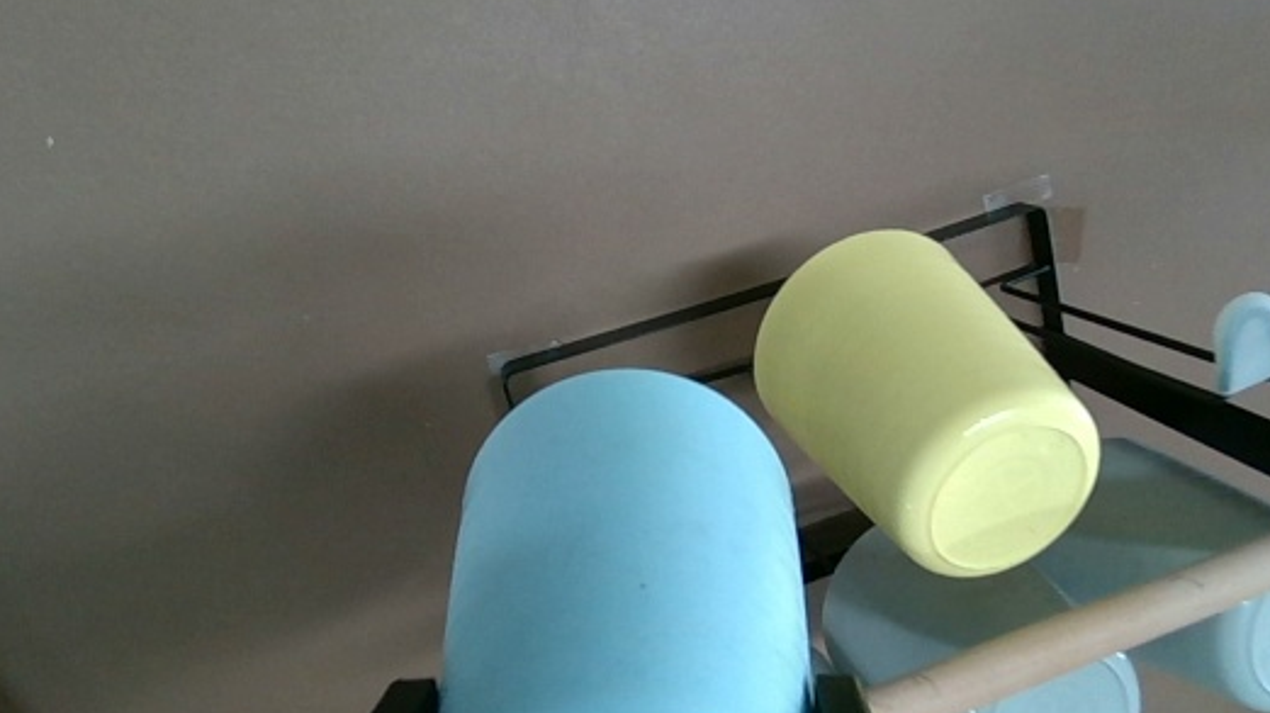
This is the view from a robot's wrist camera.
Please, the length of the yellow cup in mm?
103

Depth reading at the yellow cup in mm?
248

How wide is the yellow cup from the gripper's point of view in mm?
63

